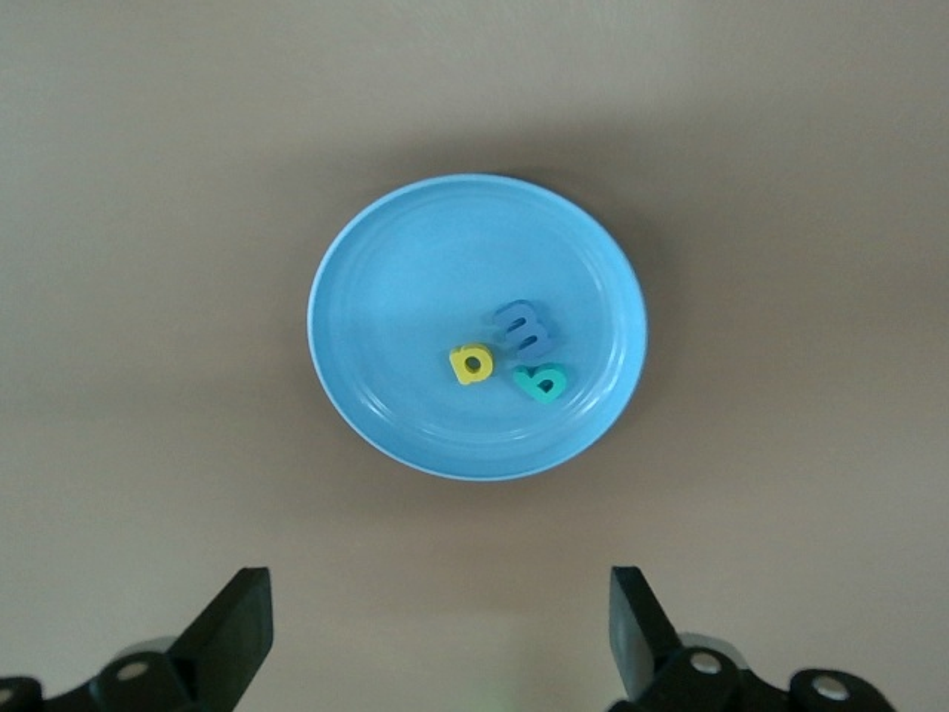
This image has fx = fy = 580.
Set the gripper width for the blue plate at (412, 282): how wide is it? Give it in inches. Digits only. 7.6
